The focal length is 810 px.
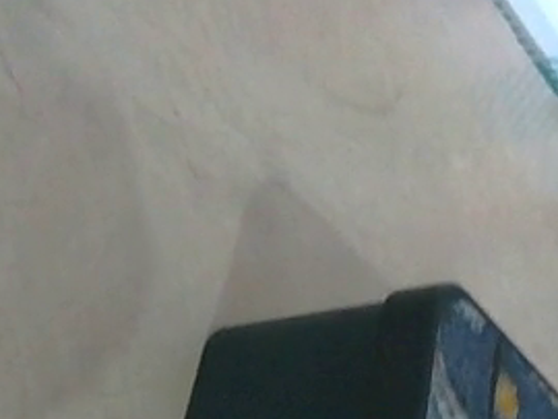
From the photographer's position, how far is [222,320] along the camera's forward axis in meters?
0.242

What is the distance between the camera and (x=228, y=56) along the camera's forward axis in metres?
0.272

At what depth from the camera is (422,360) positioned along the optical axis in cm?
18.0

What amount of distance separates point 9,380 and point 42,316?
0.060ft

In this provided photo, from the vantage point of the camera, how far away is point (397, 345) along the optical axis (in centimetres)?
18.6

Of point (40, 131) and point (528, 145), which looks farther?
point (528, 145)

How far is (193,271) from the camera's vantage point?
23.7 cm

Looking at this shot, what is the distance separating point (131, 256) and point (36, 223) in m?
0.031

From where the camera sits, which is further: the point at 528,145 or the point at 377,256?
the point at 528,145

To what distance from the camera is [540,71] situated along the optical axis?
1.854 ft

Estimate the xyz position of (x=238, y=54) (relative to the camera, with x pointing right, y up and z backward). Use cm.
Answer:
(-1.4, 5.1, -27.7)

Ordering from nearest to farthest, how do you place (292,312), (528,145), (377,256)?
(292,312) < (377,256) < (528,145)

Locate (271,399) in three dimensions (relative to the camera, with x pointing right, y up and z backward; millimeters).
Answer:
(-2, -48, -202)

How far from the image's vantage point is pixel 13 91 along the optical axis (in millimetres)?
199

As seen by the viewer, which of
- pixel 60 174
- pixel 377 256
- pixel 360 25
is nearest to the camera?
pixel 60 174

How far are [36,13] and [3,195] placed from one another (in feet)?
0.169

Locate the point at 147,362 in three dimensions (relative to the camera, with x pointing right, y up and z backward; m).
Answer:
(-0.035, -0.041, -0.214)

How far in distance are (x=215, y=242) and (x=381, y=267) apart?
0.317ft

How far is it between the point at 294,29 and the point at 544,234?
0.237 metres

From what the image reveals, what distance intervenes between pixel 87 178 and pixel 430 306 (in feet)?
0.306

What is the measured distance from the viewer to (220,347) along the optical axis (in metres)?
0.228

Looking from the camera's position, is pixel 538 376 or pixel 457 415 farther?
pixel 538 376

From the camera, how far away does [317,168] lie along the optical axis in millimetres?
301
